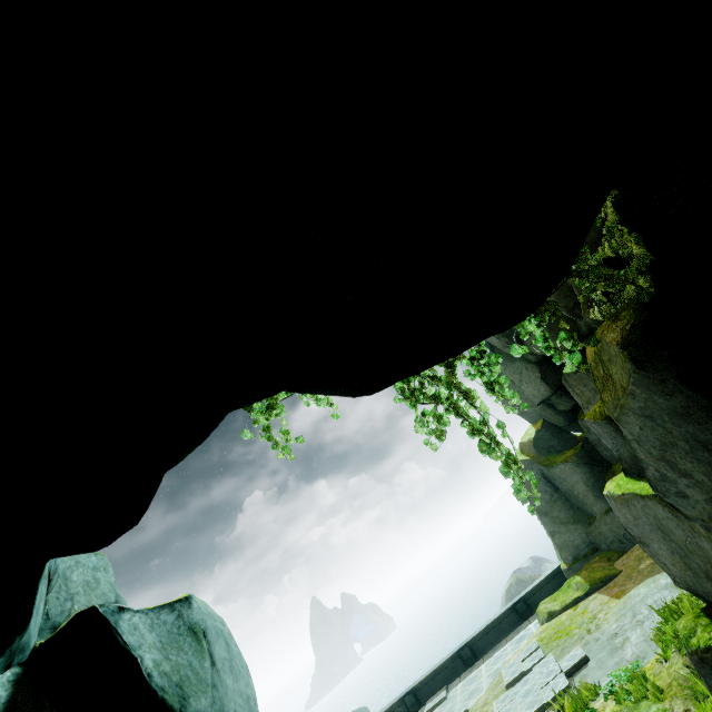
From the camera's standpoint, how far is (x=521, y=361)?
18562 millimetres

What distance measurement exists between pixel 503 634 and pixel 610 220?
21.1 metres

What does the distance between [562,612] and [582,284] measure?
48.7 feet

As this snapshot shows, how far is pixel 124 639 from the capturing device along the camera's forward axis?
2.31 meters

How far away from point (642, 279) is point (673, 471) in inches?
96.2

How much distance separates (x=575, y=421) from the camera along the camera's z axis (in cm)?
1878

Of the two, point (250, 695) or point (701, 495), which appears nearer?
point (250, 695)

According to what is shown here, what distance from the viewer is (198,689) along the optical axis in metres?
2.45

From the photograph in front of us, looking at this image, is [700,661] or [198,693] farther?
[700,661]

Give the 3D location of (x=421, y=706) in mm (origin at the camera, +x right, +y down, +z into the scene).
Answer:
(3296, 17778, 18031)

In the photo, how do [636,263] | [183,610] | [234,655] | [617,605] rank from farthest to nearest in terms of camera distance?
[617,605], [636,263], [234,655], [183,610]

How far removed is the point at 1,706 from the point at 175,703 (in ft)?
2.88

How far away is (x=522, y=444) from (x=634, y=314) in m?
17.5

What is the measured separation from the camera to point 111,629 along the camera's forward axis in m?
2.31

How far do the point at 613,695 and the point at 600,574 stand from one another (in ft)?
30.4

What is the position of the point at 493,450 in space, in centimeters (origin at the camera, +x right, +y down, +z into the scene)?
(183, 125, 475)

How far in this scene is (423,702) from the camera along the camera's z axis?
713 inches

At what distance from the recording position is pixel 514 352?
539cm

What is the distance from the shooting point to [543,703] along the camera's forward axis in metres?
9.21

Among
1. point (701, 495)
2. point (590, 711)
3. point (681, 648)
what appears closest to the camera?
point (701, 495)

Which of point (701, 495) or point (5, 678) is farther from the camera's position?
point (701, 495)

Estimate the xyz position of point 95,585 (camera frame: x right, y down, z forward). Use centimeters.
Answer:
(-249, 219, 339)

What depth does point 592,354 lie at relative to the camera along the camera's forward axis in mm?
5441
